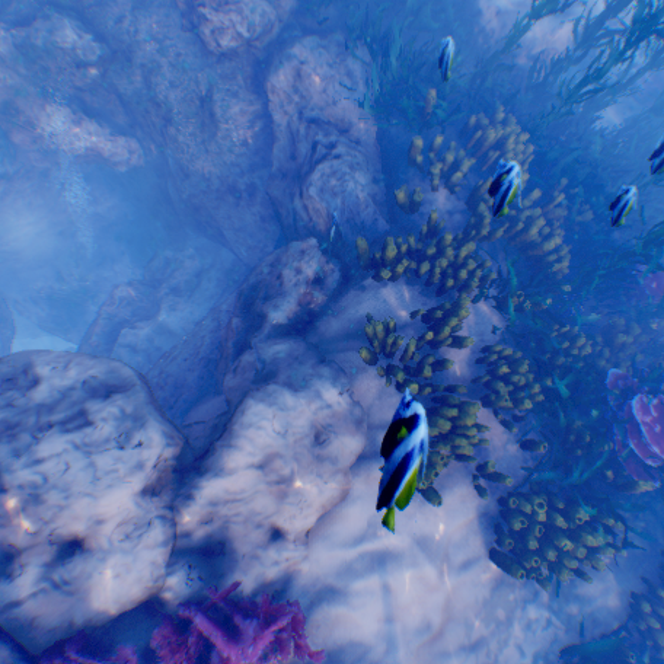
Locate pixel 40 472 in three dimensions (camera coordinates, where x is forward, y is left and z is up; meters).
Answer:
(5.51, 3.19, -1.53)

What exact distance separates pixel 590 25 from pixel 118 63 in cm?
954

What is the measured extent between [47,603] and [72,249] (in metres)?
12.8

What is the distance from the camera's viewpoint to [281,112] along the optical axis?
29.2 feet

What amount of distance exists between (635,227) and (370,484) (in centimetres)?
814

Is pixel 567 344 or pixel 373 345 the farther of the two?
pixel 567 344

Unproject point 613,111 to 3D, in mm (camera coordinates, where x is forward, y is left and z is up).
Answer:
(12934, -8423, 6601)

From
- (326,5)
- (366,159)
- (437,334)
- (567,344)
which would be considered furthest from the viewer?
(326,5)

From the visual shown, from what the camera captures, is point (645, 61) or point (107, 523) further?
point (645, 61)

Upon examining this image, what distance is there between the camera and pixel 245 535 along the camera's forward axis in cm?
574

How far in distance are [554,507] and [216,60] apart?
33.5 ft

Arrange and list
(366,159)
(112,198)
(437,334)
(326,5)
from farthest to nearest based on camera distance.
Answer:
(112,198), (326,5), (366,159), (437,334)

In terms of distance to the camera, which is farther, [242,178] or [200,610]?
[242,178]

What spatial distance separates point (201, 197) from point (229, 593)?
8332mm

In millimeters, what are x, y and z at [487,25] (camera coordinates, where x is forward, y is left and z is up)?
(10168, -3611, 7124)

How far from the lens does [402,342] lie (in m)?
6.81

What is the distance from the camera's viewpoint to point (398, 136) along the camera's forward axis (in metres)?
8.58

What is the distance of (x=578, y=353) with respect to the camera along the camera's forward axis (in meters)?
7.53

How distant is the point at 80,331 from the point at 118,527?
43.2 feet

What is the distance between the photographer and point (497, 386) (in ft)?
22.4

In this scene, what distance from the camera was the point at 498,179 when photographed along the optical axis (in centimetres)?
447

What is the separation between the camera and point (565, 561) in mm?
6436

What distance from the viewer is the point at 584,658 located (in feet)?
21.9
